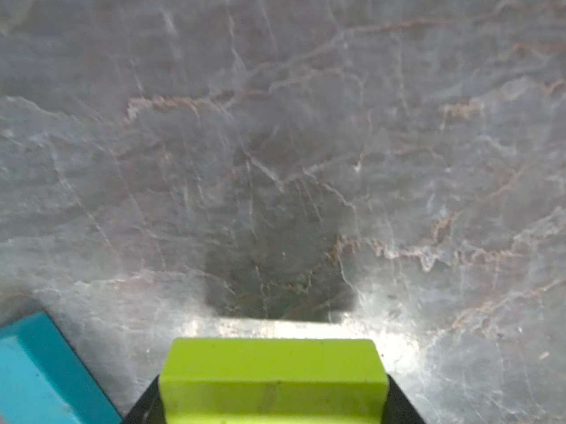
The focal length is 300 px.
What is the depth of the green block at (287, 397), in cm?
8.2
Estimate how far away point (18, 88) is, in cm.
9.3
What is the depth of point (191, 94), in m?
0.091
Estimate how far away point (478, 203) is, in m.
0.098
